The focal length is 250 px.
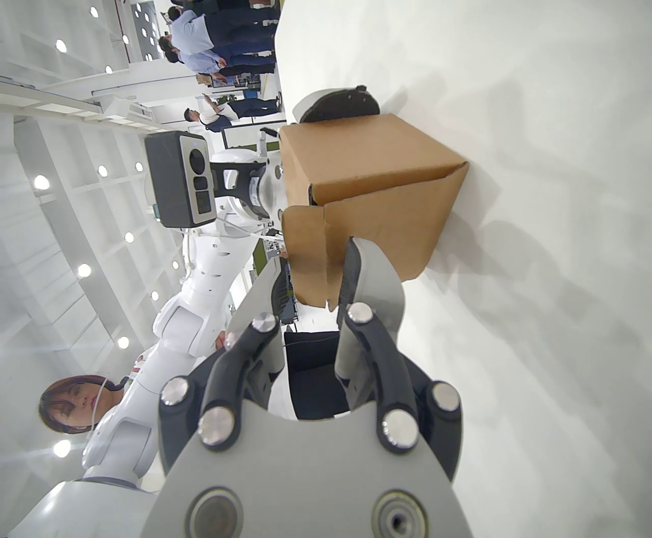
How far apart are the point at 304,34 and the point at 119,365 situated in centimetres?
631.5

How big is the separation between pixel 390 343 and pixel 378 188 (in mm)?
72

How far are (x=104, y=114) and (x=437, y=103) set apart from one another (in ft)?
20.43

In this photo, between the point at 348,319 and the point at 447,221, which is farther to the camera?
the point at 447,221

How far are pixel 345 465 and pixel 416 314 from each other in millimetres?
174

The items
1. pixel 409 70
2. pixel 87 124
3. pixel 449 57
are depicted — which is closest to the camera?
pixel 449 57

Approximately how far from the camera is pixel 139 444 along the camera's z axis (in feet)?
1.36

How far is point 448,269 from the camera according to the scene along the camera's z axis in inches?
5.99

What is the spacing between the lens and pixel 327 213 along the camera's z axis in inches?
4.41

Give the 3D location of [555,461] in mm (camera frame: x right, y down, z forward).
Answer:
(114, 99, 100)

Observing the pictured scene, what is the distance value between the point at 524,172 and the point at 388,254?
7.4 centimetres

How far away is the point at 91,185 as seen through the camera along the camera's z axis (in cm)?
438.6

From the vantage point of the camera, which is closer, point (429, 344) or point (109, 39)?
point (429, 344)

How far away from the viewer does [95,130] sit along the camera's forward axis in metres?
4.56

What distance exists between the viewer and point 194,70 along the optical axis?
8.392ft

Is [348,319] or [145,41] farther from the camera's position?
[145,41]

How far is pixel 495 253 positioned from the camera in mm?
116

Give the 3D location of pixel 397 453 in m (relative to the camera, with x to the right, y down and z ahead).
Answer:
(0.017, 0.043, 0.050)

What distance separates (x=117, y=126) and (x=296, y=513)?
23.461 ft

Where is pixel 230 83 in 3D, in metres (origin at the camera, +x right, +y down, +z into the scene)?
(-1.502, -2.880, 3.873)

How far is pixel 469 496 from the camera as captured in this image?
0.18 metres

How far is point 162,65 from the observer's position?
390.2 centimetres

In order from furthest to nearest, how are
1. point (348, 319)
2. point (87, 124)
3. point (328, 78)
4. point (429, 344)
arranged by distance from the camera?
point (87, 124) > point (328, 78) > point (429, 344) > point (348, 319)
